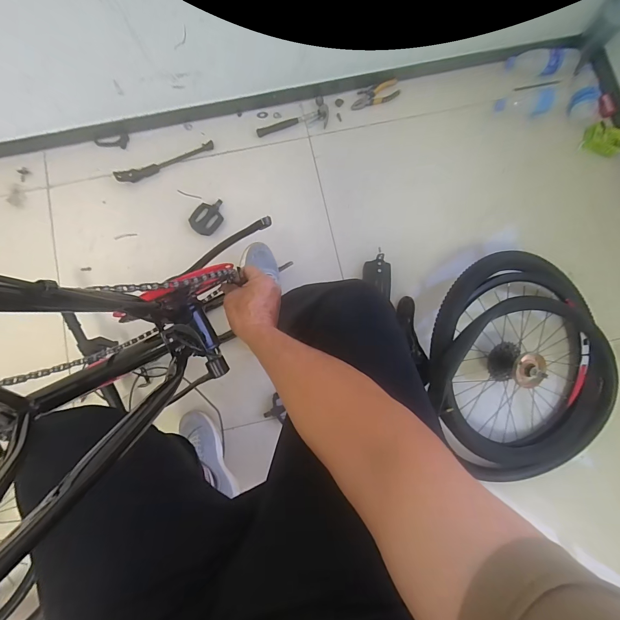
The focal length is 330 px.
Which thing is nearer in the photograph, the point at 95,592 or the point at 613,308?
the point at 95,592

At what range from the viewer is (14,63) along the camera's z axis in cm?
75.1

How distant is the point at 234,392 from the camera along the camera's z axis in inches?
35.16

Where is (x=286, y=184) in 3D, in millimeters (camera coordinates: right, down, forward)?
(-70, -372, 970)

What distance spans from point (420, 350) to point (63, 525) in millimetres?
755

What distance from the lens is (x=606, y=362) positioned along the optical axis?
0.82 m

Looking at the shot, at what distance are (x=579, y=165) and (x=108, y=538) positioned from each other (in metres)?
1.27

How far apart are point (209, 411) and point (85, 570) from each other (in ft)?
1.67

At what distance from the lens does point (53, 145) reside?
3.228 ft

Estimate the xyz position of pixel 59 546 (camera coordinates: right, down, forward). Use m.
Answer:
(-0.283, 0.266, 0.368)

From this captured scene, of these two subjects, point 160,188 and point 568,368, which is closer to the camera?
point 568,368

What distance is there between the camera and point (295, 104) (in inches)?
39.50

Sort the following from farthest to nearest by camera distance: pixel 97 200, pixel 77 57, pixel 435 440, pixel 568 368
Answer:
pixel 97 200 → pixel 568 368 → pixel 77 57 → pixel 435 440

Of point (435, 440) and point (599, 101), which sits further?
point (599, 101)

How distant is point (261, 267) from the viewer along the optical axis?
82.4 centimetres

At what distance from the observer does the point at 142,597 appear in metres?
0.35

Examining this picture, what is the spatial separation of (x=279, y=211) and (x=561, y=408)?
0.95 m

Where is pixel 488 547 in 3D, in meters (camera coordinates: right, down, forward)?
(0.094, 0.125, 0.172)

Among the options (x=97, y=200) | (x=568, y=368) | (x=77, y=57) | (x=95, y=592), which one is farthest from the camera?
(x=97, y=200)

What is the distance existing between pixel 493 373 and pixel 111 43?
1227mm

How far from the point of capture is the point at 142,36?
751 mm

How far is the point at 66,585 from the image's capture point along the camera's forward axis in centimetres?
34.8

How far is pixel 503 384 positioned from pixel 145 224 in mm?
1089
